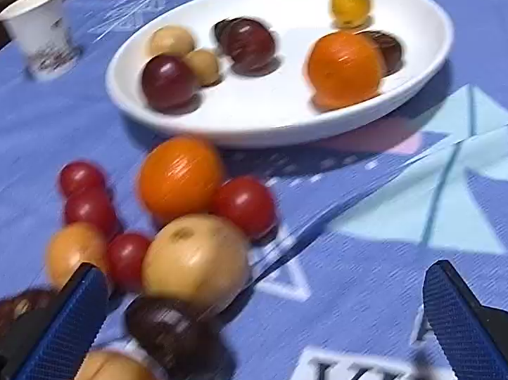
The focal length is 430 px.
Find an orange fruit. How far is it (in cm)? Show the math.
Pixel: (180, 178)
Edges: (137, 188), (222, 165)
Apparent size = √((222 − 137)² + (188 − 165)²) = 88 px
Physical size ≈ 4.5 cm
Distance = focal length × physical size ÷ apparent size = 430 × 4.5 ÷ 88 = 22.0 cm
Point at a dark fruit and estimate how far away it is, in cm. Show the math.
Pixel: (168, 83)
Edges: (155, 56), (181, 107)
Apparent size = √((181 − 155)² + (107 − 56)²) = 57 px
Physical size ≈ 3.8 cm
Distance = focal length × physical size ÷ apparent size = 430 × 3.8 ÷ 57 = 28.7 cm
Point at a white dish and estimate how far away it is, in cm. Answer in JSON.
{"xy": [247, 112], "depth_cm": 28.4}
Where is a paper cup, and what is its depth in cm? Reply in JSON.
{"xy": [32, 20], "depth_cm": 36.1}
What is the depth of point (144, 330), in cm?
14.0
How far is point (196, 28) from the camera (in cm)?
38.6
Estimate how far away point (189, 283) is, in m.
0.158
